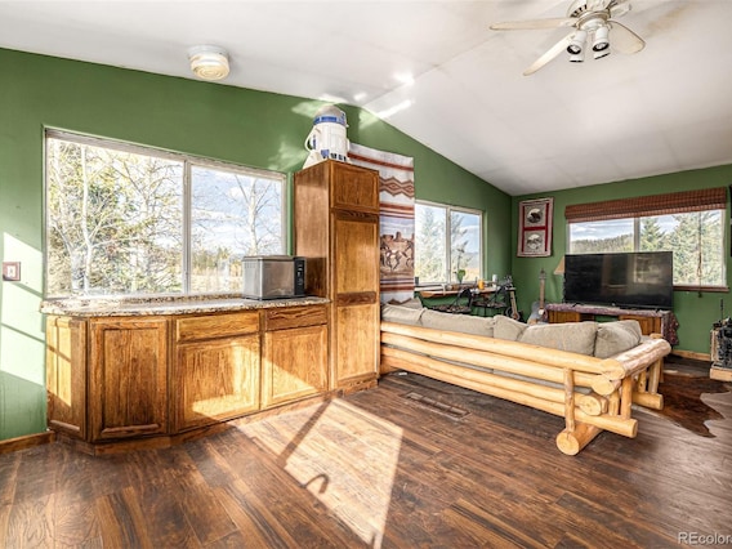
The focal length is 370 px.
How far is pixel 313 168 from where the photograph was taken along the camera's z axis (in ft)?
11.6

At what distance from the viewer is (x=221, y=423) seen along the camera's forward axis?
8.99 feet

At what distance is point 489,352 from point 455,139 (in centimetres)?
309

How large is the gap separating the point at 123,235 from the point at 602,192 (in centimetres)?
640

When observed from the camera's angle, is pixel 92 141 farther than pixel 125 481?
Yes

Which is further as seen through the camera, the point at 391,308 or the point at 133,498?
the point at 391,308

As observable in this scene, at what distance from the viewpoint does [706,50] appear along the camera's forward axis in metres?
3.07

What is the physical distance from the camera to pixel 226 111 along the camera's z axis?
3325 mm

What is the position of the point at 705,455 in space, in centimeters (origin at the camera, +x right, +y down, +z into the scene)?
(217, 116, 250)

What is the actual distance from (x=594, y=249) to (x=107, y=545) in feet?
21.8

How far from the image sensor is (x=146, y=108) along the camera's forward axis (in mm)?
2902

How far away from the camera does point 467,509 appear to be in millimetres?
1901

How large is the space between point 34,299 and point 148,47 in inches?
76.1

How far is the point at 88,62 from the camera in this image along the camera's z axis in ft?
8.68

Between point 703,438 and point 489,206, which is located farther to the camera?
point 489,206

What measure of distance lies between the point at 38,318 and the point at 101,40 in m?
1.94

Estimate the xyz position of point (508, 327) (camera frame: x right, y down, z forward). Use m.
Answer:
(1.13, 0.43, 3.06)

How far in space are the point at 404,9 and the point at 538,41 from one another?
1.27m

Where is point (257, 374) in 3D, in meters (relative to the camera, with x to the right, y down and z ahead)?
(-0.86, 0.78, 2.89)

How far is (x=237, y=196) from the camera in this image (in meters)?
3.49

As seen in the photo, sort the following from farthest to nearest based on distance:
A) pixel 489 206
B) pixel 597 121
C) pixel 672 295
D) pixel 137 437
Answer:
pixel 489 206 > pixel 672 295 > pixel 597 121 > pixel 137 437

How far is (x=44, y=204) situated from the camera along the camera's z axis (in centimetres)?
252

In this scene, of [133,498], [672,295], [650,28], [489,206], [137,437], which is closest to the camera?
[133,498]
